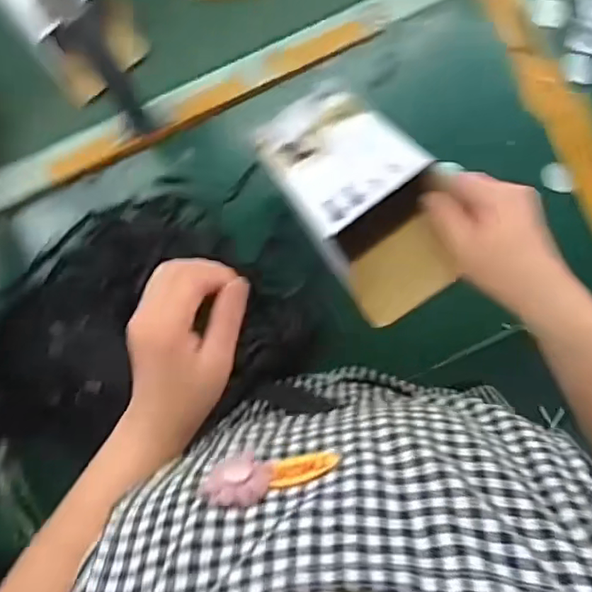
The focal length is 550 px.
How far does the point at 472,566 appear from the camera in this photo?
0.210 metres

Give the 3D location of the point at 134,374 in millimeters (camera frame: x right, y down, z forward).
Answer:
(-109, 53, 364)

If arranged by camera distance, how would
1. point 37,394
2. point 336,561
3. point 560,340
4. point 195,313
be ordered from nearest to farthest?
point 336,561 → point 195,313 → point 560,340 → point 37,394

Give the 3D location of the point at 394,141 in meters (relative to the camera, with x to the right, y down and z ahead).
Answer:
(0.081, -0.127, 0.463)

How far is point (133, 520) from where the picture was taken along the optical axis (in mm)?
271

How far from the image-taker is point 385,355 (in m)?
0.682

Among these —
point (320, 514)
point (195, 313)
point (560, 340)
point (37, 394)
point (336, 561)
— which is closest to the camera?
point (336, 561)

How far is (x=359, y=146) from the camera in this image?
472 mm

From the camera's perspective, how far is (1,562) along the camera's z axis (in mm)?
650

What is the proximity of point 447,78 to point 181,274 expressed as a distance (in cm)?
51.0

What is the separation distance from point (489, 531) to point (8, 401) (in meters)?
0.609

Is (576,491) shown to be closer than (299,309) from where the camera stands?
Yes

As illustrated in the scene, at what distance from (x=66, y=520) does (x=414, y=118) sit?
0.623 m

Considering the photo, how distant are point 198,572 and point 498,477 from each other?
0.466ft

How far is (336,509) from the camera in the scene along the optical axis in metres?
0.244

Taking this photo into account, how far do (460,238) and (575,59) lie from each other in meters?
0.446

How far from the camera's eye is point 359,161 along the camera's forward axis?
464 millimetres

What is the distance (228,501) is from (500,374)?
2.010ft

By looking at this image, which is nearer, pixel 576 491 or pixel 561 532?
pixel 561 532

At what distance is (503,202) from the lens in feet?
1.299

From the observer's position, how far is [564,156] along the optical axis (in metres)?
0.688

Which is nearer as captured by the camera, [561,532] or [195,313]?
[561,532]

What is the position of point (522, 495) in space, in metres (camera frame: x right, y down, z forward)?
(0.100, 0.088, 0.245)
